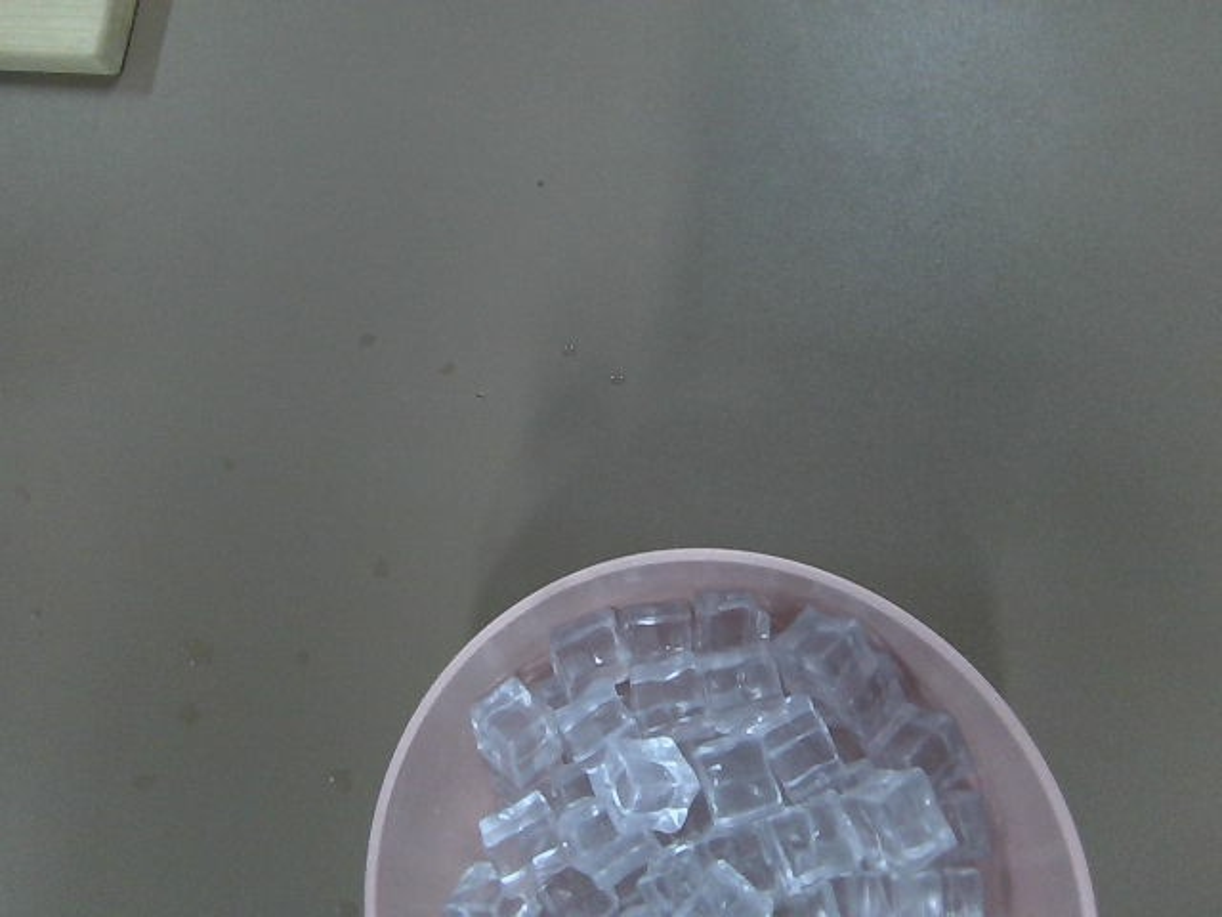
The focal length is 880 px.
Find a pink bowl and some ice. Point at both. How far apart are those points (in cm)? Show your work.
Pink bowl: at (434, 797), depth: about 29.0 cm
Ice: at (642, 778), depth: about 27.7 cm
Gap in the image plane: about 6.9 cm
Depth gap = 29.0 - 27.7 = 1.3 cm
Distance = sqrt(gap in the image plane^2 + depth gap^2) = sqrt(6.9^2 + 1.3^2) = 7.0 cm
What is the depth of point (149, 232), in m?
0.43
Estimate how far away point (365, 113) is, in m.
0.41
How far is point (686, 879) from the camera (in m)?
0.27
